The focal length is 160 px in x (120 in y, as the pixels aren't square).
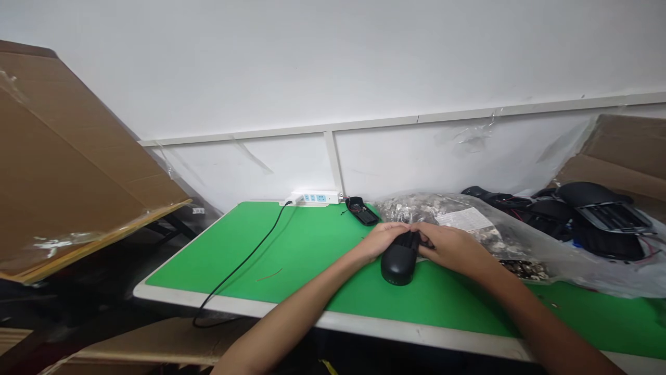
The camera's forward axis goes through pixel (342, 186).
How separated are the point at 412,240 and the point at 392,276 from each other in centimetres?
9.7

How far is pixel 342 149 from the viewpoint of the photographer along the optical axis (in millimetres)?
490

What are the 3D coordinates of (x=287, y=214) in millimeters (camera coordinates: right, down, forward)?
(-190, 128, 565)

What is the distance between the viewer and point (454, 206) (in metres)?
0.400

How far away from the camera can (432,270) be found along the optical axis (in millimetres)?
338

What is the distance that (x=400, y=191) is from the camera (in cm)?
56.5

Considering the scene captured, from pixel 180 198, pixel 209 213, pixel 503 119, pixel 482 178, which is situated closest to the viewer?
pixel 503 119

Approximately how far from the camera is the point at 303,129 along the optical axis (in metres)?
0.441

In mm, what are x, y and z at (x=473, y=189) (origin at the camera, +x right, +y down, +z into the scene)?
(406, 12, 508)

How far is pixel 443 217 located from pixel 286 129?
0.497 m

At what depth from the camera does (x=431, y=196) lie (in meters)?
0.439

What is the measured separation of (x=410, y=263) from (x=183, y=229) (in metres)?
1.174

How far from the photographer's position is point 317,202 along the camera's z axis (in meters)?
0.592

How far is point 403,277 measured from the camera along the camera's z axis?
287mm

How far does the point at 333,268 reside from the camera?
297 mm

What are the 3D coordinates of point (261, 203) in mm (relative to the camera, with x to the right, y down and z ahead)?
(-313, 86, 636)

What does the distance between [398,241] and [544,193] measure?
40.7 cm

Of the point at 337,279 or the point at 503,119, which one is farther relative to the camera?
the point at 503,119

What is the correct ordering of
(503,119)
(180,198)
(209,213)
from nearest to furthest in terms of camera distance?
(503,119)
(180,198)
(209,213)

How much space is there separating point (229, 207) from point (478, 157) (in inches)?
39.95

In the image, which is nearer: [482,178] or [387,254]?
[387,254]

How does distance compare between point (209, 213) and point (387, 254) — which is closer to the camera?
point (387, 254)

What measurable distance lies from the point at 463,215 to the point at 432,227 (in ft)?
0.441
